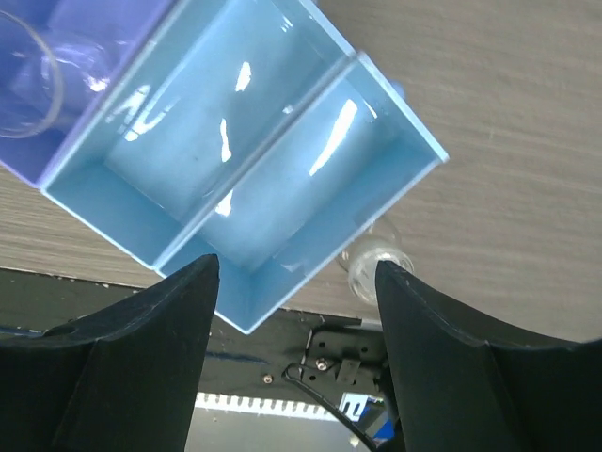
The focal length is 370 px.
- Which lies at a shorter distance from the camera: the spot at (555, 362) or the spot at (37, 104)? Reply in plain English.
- Of the spot at (555, 362) and the spot at (37, 104), the lower depth value goes to the spot at (555, 362).
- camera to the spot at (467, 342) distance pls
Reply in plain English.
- The distance from the camera to the spot at (467, 342) comes out to 7.0 centimeters.
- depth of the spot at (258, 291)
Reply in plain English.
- The spot at (258, 291) sits 27.2 centimeters from the camera.
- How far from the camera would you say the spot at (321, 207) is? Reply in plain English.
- Relative to the camera, the spot at (321, 207) sits at a depth of 28.8 centimeters.
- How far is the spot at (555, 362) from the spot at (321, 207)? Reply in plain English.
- The segment joining the spot at (555, 362) and the spot at (321, 207) has a length of 24.4 centimeters.
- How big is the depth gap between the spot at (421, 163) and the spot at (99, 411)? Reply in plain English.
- Along the depth axis, the spot at (421, 163) lies beyond the spot at (99, 411) by 15.1 centimeters.
